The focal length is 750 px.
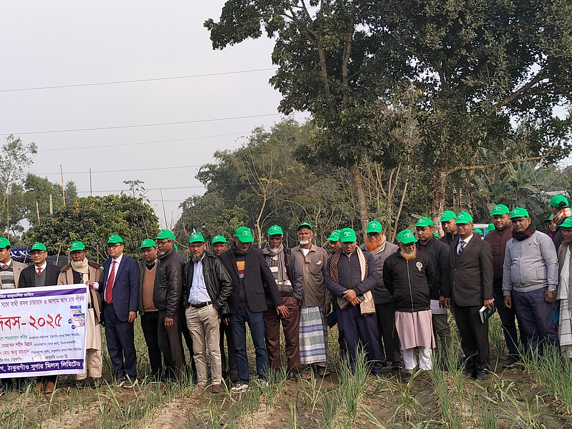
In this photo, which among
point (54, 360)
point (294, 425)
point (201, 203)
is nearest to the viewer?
point (294, 425)

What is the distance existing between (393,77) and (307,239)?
40.7ft

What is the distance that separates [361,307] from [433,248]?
3.45 feet

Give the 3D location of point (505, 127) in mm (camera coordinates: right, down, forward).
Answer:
(5806, -2318, 20636)

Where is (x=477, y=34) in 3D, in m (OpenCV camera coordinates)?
(4.72, -4.48, 19.17)

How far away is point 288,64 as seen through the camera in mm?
21692

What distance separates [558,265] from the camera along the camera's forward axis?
26.5ft

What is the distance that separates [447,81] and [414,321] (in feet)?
41.3

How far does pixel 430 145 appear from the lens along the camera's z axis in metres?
19.8

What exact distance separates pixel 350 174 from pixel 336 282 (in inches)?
905

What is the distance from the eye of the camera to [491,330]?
33.5ft

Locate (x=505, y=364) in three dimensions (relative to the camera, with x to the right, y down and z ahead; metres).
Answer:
(2.36, 1.62, 8.42)

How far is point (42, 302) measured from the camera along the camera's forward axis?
26.3 feet

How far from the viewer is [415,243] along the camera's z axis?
27.9 feet

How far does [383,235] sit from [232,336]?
84.7 inches

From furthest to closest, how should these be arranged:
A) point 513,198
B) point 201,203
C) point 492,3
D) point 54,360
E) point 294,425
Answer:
point 201,203
point 513,198
point 492,3
point 54,360
point 294,425

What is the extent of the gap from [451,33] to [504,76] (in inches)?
66.3

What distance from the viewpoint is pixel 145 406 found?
21.9 feet

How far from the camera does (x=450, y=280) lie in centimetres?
849

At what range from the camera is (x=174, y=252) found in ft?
27.5

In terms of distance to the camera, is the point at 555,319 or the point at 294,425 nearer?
the point at 294,425

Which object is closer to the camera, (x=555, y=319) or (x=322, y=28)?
(x=555, y=319)
